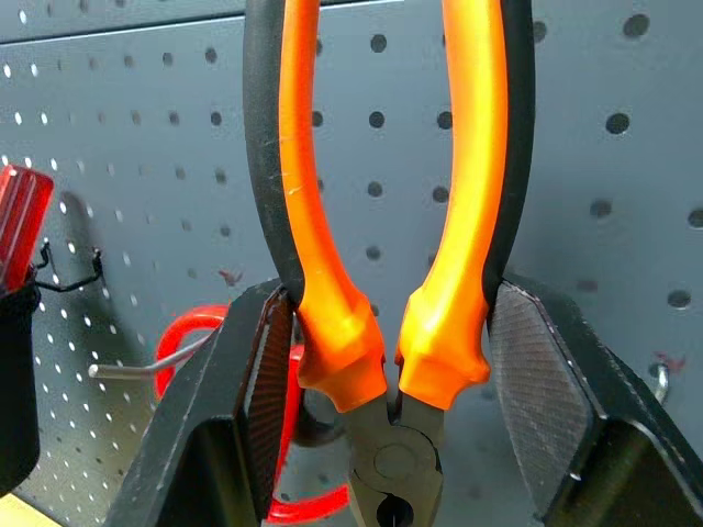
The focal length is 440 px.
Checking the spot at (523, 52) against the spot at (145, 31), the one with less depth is the spot at (523, 52).
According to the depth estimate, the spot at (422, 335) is 9cm from the camera.
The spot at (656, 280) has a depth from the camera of 13cm.
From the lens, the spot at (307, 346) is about 9cm away.
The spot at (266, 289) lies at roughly 9cm from the camera.
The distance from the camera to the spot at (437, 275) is 9cm.
